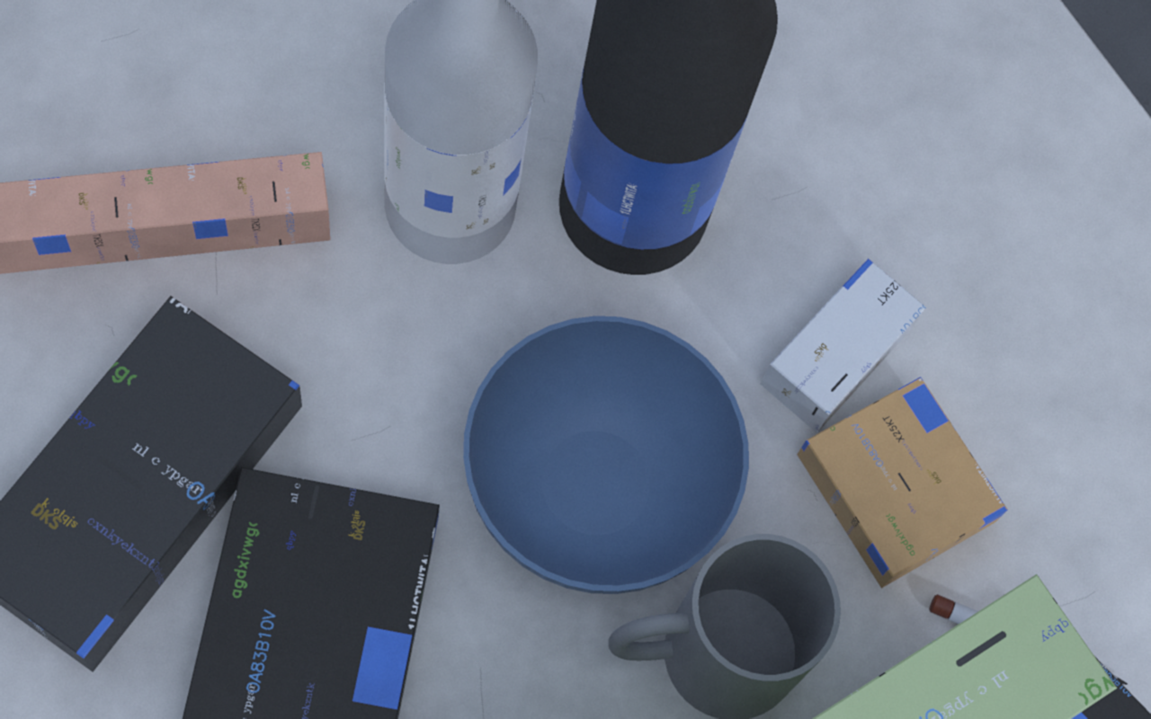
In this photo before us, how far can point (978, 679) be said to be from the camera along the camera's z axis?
87.6cm

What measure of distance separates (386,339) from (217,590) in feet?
0.580

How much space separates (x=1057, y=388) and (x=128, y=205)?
0.534 m

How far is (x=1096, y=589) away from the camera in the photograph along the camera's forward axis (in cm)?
120.3

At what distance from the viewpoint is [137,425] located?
1147 mm

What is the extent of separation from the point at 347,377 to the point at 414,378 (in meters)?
0.037

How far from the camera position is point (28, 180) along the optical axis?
118.1cm

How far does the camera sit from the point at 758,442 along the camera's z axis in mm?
1214

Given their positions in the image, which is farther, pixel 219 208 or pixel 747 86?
pixel 219 208

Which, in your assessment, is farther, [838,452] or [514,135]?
[838,452]

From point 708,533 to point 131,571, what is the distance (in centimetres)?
30.3

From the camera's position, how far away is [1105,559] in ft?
3.966

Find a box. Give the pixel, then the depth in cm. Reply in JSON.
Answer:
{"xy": [842, 345], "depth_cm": 119.9}

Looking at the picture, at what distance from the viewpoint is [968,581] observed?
3.930 feet

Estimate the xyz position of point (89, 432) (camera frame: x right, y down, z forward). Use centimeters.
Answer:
(-25.7, 3.9, 114.3)

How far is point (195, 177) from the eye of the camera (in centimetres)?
118.9

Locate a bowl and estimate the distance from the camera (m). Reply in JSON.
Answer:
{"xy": [605, 454], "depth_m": 1.200}

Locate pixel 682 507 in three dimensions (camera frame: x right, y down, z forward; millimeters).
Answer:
(59, 81, 1184)

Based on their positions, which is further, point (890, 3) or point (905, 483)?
point (890, 3)
